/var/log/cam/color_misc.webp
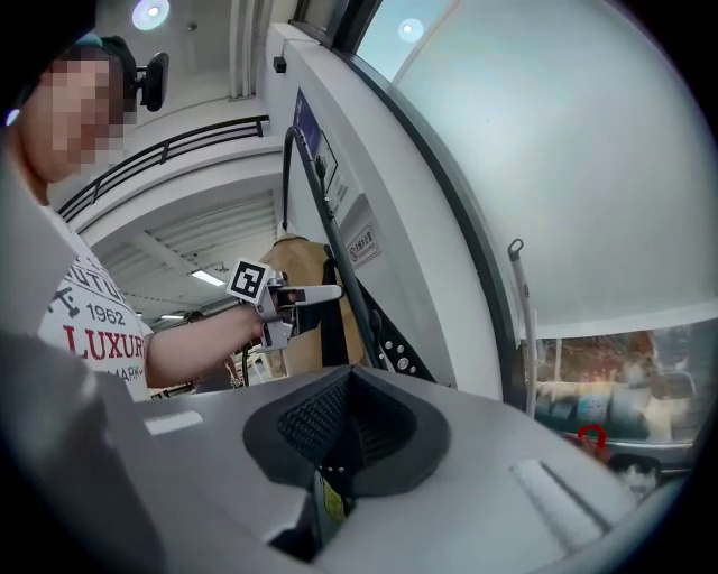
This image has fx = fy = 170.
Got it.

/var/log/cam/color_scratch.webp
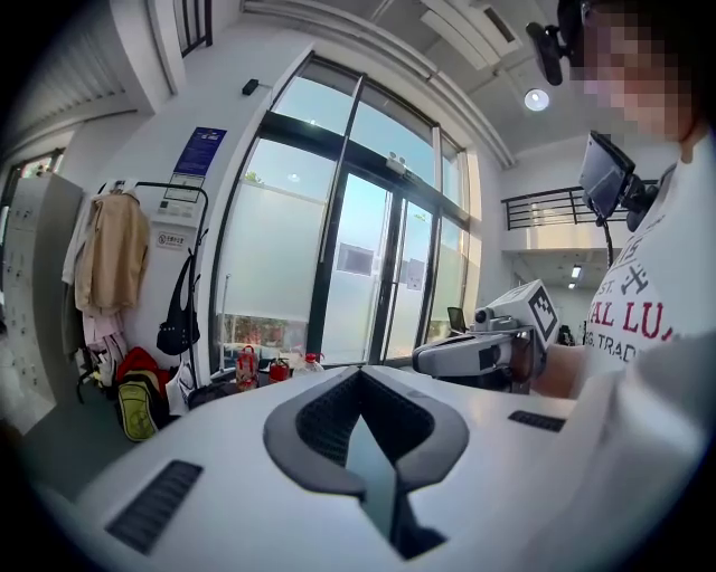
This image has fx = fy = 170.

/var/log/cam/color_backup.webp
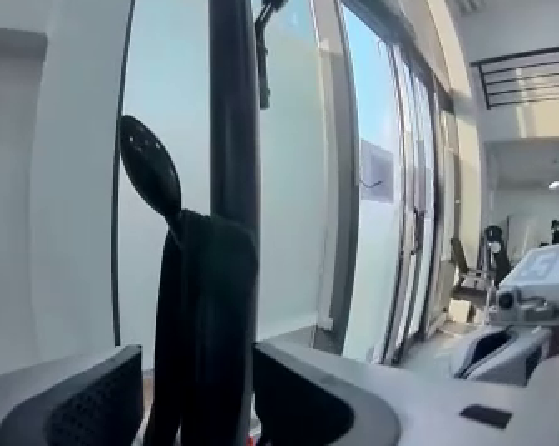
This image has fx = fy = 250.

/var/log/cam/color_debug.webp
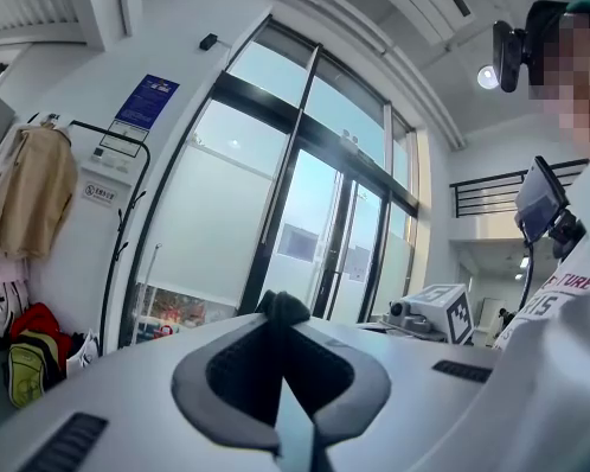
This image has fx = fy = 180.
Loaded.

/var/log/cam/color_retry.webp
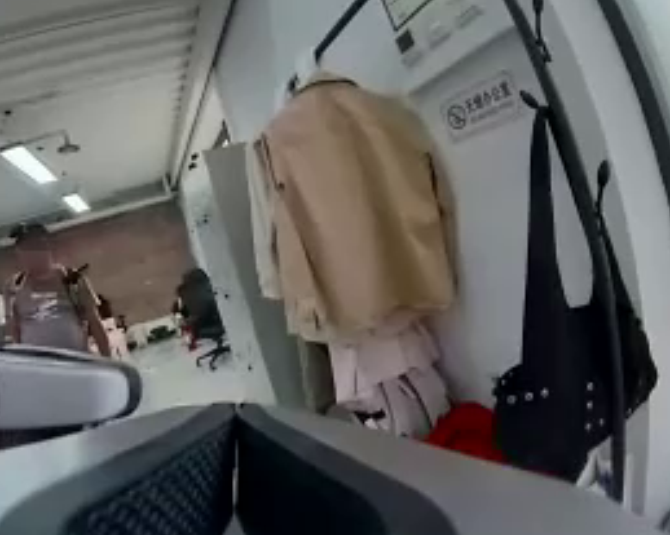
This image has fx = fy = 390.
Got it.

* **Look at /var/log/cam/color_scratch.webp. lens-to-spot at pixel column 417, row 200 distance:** 222.4 centimetres.
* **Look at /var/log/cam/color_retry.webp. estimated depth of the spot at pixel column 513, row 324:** 113.0 centimetres.
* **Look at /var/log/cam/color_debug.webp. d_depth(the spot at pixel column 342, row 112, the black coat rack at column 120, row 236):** 157.1 centimetres.
